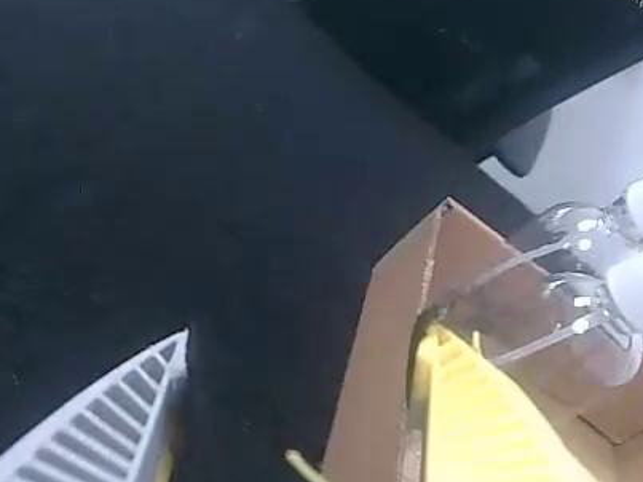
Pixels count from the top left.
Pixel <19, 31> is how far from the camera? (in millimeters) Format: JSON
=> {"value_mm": 285}
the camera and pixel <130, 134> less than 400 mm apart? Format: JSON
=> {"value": true}
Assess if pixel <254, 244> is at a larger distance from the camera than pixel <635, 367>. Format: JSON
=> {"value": true}
